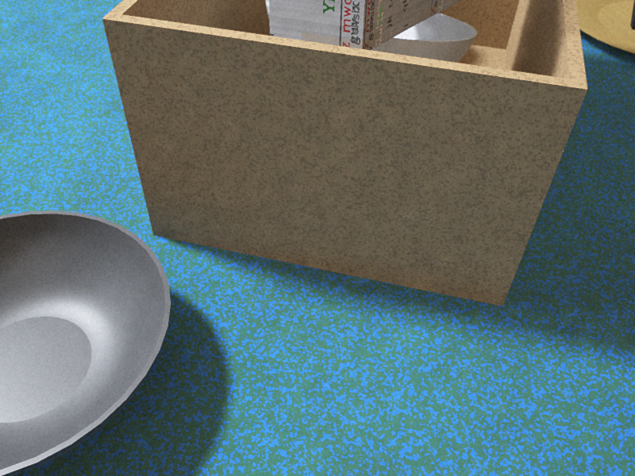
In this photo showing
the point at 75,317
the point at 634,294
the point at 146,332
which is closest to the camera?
the point at 146,332

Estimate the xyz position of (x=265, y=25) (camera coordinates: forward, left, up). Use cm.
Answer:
(60.0, 5.2, 21.2)

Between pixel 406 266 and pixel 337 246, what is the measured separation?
4.9 cm

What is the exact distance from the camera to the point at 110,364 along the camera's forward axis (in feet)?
1.205

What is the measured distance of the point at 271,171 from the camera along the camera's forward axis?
0.381m

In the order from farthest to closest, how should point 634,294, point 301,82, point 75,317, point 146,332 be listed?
point 634,294 > point 75,317 > point 146,332 > point 301,82

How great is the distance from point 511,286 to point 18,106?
1.555 feet

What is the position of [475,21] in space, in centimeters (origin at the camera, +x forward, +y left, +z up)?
(65.6, -17.3, 23.7)

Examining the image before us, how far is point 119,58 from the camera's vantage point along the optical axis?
0.350m

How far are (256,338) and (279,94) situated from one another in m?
0.156

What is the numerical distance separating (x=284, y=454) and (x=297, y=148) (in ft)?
0.583

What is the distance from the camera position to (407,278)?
0.419 m

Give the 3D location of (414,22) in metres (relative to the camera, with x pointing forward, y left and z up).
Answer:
(0.418, -0.068, 0.150)

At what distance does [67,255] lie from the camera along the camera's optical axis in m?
0.406

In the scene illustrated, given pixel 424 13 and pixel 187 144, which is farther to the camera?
pixel 424 13

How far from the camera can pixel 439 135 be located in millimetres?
333

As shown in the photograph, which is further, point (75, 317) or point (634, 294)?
point (634, 294)

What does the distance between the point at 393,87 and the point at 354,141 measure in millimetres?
43

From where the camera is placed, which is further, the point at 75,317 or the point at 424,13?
the point at 424,13

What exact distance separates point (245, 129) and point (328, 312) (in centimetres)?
13.4

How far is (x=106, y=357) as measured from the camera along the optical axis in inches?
14.62

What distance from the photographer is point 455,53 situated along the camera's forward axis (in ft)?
1.448

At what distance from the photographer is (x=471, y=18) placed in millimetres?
656
